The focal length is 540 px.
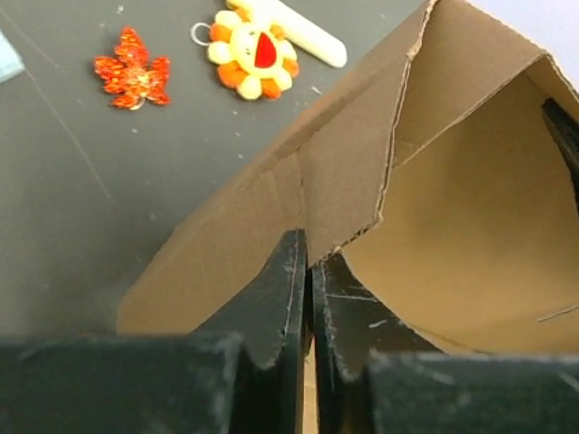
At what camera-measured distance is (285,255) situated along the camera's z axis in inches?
4.88

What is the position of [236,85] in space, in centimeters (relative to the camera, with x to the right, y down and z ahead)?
(-3.4, -8.5, 34.1)

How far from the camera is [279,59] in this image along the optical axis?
0.36 metres

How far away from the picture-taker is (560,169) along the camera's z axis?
22.3 centimetres

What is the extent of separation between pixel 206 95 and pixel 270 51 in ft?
0.19

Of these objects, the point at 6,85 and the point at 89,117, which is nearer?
the point at 6,85

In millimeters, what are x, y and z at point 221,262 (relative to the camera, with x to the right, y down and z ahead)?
(-22, 15, 178)

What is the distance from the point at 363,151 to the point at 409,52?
0.04m

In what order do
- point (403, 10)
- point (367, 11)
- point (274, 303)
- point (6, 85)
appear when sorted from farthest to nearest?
1. point (403, 10)
2. point (367, 11)
3. point (6, 85)
4. point (274, 303)

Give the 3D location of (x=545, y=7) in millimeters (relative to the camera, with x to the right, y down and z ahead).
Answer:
(311, -254, 618)

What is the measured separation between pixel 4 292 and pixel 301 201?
147 mm

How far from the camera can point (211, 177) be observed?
0.32m

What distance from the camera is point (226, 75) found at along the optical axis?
33.7cm

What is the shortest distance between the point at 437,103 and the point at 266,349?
12.3 centimetres

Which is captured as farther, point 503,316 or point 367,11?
point 367,11

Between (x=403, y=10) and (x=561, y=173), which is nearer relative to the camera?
(x=561, y=173)

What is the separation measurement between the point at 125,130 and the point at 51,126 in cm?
3.9

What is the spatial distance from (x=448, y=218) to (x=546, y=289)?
5.9cm

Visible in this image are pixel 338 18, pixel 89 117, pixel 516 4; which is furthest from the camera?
pixel 516 4

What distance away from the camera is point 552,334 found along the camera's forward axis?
27.0cm

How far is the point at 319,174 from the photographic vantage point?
147 mm

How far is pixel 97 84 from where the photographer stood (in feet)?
0.92

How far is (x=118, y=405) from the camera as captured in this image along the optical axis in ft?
0.11
